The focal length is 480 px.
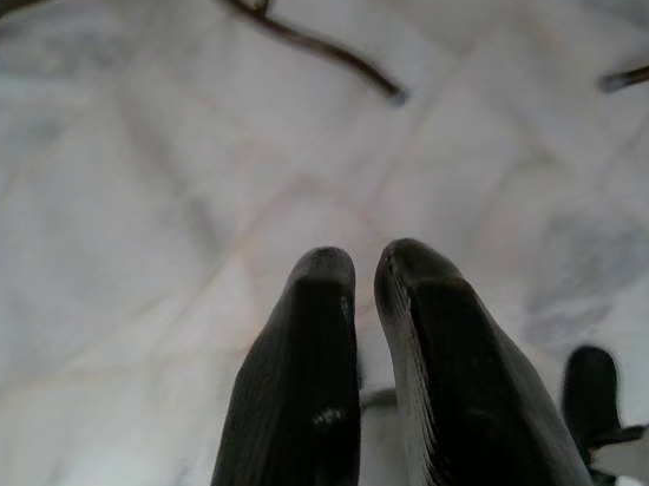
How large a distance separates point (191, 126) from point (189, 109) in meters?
0.032

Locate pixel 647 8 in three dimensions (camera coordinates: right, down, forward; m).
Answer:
(0.552, -0.401, 0.791)

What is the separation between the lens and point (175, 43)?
77.6 cm

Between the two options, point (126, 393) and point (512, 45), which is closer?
point (126, 393)

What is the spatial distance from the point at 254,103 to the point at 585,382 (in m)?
0.629

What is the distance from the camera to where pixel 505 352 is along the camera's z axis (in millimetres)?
65

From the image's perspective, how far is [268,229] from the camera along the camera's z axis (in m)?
0.690

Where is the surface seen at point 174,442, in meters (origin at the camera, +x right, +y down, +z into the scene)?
(-0.195, 0.260, 0.633)

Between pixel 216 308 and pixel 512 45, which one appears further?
pixel 512 45

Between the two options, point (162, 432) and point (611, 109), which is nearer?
point (162, 432)

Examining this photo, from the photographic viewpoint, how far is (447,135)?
0.750 metres

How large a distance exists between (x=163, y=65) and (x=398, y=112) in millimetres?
387

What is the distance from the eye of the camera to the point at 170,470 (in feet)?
2.055

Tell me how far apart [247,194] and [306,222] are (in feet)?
0.318

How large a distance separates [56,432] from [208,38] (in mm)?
618

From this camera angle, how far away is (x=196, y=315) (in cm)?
66.5

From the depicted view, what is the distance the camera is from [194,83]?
762 mm

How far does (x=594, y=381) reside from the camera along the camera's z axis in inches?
25.48

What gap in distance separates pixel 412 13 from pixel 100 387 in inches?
29.07

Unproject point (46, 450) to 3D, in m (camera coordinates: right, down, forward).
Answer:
(-0.353, 0.263, 0.620)

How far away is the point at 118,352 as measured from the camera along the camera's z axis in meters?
0.651
